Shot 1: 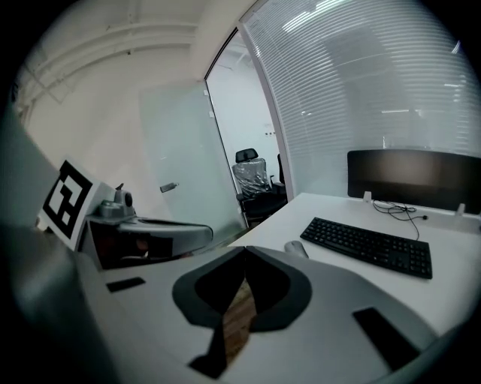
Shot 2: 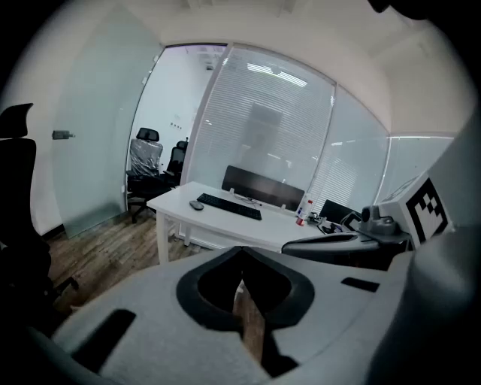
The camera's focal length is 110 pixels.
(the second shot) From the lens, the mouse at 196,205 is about 61 cm away.
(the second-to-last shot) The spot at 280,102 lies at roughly 62 cm from the camera.
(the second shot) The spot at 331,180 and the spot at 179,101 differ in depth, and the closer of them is the spot at 331,180.
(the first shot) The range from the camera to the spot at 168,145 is 113 cm.
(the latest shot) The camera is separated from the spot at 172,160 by 205 cm.
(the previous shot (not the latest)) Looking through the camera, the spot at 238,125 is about 185 cm away.
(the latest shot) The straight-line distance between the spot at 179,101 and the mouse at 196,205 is 269 cm.
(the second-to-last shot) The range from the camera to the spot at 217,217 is 155 cm.
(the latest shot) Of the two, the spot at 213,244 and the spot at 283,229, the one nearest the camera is the spot at 283,229.
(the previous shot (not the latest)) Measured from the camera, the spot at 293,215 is 51 cm away.
